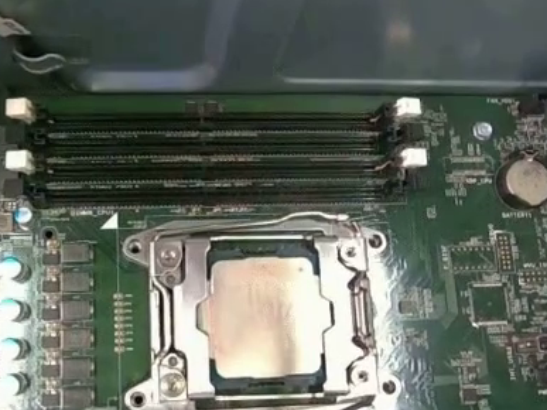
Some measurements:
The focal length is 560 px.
* **viewer distance to the silver cpu cover at pixel 184,318:** 19.8cm
* **the green motherboard at pixel 488,306 distance to camera:** 23.1cm
* **depth reading for point 263,359:** 19.9cm
* **depth of point 382,229:** 23.0cm
* **range to point 363,385:** 20.6cm
* **depth reading for point 513,355:** 22.8cm
* **depth reading for point 110,156:** 21.3cm
* **camera depth of point 58,273:** 19.8cm
